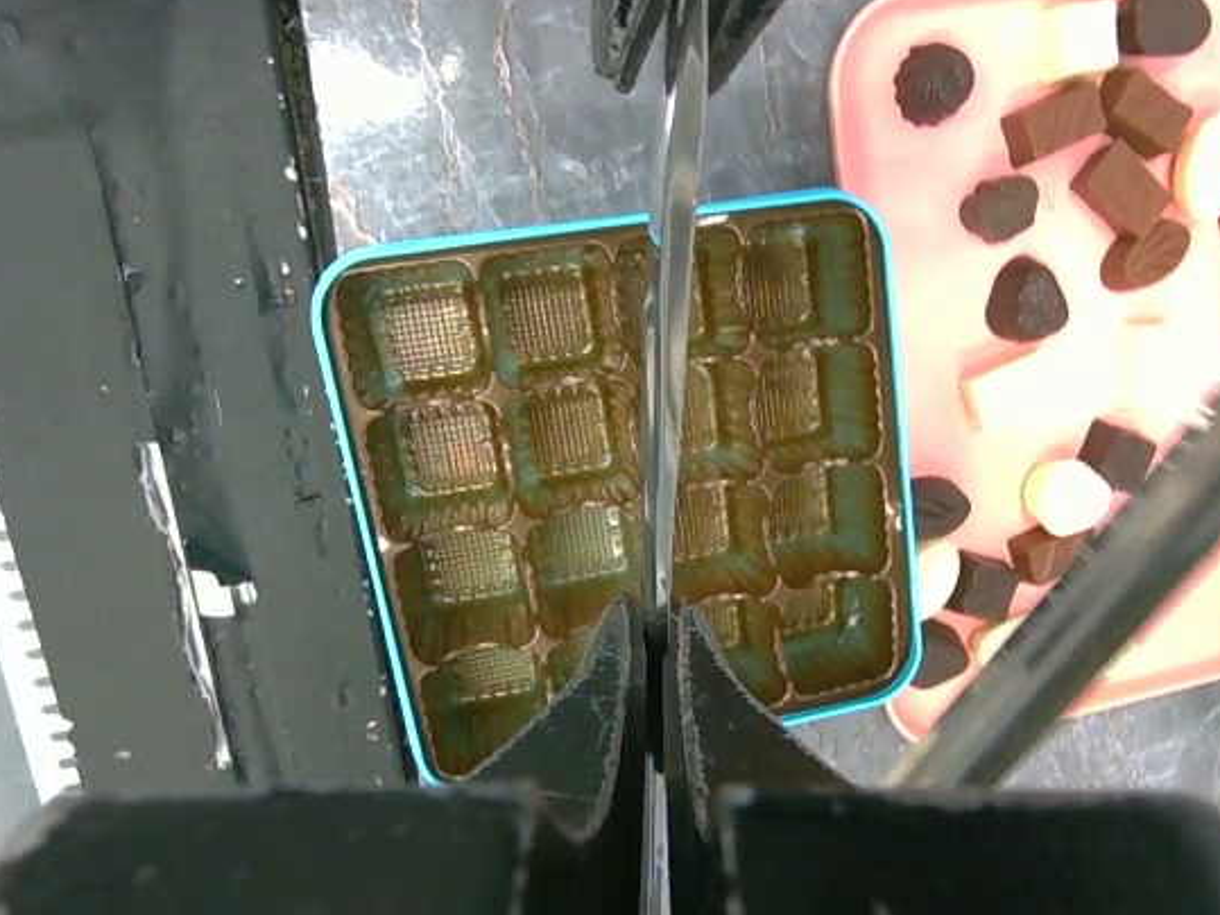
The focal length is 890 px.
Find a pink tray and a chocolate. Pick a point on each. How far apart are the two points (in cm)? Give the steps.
Pink tray: at (913, 170), depth ≈ 33.9 cm
Chocolate: at (1060, 118), depth ≈ 33.5 cm
Offset across the image ≈ 5.8 cm
Depth offset = 33.9 − 33.5 = 0.4 cm
Straight-line distance = √(offset across the image² + depth offset²) = √(5.8² + 0.4²) = 5.8 cm
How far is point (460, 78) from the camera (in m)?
0.30
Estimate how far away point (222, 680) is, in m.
0.33
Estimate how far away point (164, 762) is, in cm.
32.9
